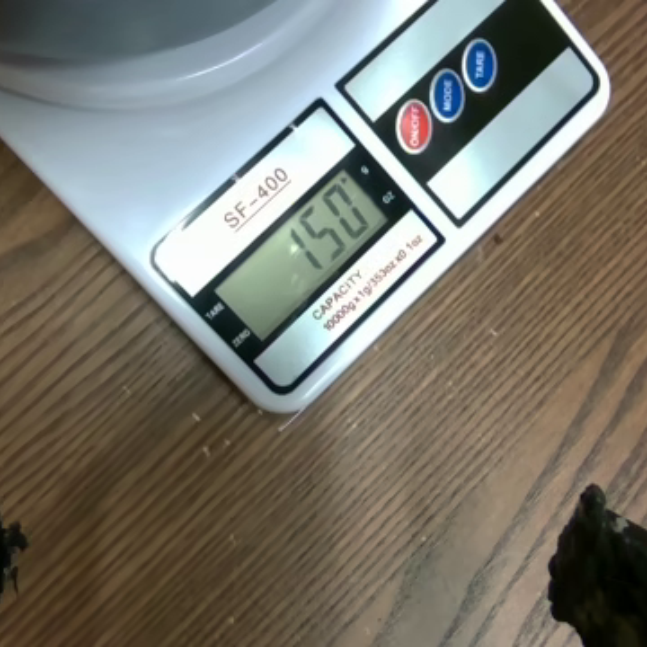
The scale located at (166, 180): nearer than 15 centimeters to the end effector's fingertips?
Yes.
